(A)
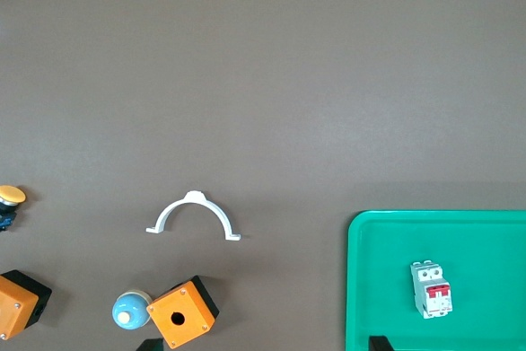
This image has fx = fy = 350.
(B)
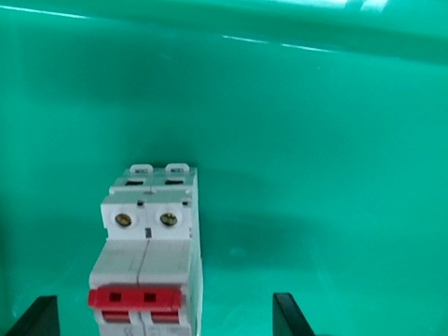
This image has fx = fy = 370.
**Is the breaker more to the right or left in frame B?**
Left.

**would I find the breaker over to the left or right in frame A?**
Right.

